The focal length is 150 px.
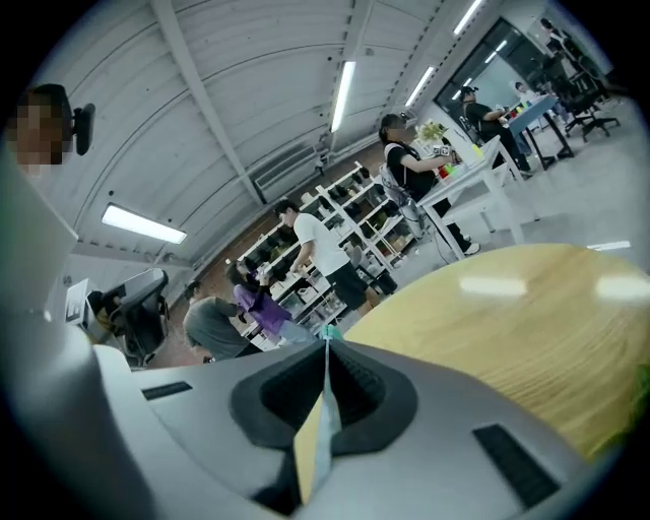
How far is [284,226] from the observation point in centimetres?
244.8

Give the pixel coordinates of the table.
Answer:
[509,316]

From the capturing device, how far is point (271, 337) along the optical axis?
2460mm

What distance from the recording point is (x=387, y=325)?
32.4 centimetres

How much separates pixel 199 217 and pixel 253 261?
1259 mm

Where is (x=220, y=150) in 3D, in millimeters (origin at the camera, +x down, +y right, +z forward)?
(-1484, -1393, 1482)

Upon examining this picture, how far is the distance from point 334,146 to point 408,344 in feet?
13.708

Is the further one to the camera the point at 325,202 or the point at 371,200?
the point at 371,200

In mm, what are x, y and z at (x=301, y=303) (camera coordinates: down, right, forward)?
(600, -415, 2319)

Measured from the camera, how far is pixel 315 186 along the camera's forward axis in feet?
10.506

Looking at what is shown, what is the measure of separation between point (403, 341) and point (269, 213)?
3357 mm

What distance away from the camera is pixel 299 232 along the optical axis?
1.348 m

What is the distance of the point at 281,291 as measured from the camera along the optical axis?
233.4 cm

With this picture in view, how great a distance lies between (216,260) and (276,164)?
7.484 feet

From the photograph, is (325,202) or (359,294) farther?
(325,202)

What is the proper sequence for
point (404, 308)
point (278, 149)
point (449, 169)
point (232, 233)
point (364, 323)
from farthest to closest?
point (232, 233), point (278, 149), point (449, 169), point (364, 323), point (404, 308)

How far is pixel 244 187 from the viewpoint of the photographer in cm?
241.4

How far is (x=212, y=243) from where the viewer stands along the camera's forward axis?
2.888 m
